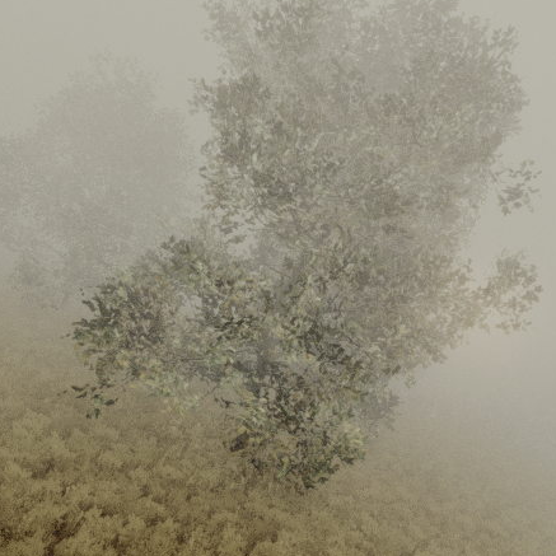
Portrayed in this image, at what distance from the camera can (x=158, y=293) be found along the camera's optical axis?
11.3 m

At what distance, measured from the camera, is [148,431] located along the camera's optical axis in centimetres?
1317

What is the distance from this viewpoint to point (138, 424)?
538 inches

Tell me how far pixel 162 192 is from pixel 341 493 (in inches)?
1045

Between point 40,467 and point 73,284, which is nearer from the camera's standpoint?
point 40,467

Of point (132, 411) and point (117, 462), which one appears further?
point (132, 411)

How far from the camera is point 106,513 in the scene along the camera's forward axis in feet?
29.6

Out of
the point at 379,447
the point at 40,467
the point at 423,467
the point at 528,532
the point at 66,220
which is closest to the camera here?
the point at 40,467

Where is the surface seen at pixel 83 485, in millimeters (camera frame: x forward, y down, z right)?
(9535, 4729, -4350)

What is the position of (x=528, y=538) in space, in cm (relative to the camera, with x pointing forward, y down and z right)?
(1408, 989, 953)

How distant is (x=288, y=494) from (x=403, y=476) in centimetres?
834

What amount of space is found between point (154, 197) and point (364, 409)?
2154 centimetres

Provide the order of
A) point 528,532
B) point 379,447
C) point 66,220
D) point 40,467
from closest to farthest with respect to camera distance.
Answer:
point 40,467
point 528,532
point 379,447
point 66,220

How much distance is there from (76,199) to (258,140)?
21.2 metres

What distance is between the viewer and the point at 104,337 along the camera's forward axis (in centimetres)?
1047

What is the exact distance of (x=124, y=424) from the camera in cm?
1259

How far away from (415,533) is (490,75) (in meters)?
12.7

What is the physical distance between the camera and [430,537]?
11.6 metres

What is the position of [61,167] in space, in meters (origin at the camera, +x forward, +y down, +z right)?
(30.06, -7.52, -14.61)

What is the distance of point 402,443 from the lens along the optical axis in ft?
74.5

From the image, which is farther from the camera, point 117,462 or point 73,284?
point 73,284

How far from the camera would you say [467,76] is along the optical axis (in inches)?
376
